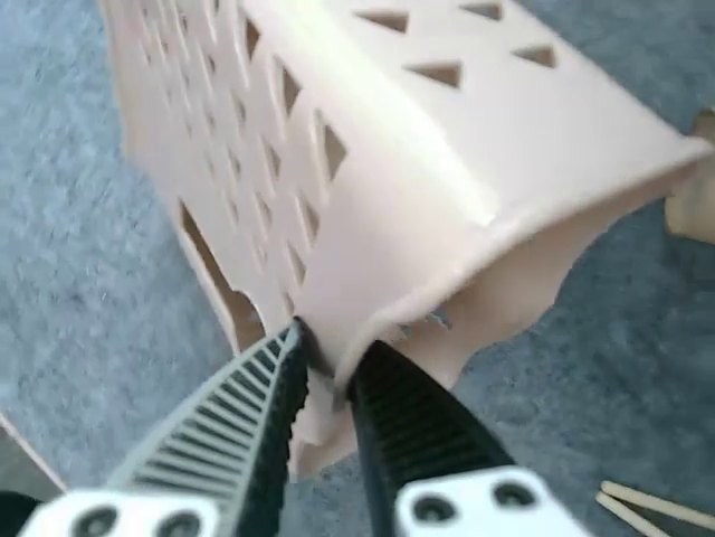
The z-distance from the camera to the point at (179, 257) is 25 cm.
Of the point at (159, 310) and the point at (155, 445), the one with the larger depth is the point at (159, 310).
From the lens, the point at (70, 422) is about 27 cm away.
Between the point at (239, 461) and the point at (37, 346), the more distant from the lens is the point at (37, 346).
